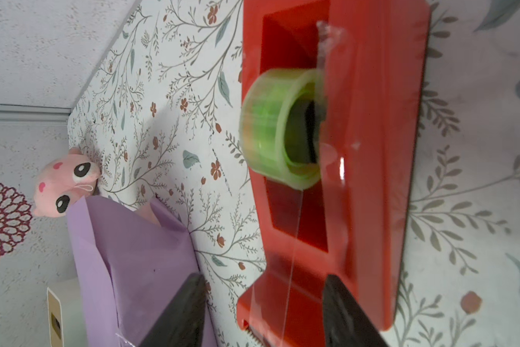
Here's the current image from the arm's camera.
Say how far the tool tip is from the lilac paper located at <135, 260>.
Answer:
181 mm
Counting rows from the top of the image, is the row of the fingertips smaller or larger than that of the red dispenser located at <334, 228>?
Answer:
larger
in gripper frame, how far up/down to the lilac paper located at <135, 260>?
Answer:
down 103 mm
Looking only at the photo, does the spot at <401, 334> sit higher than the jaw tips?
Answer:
no
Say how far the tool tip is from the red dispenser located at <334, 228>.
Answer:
34 mm
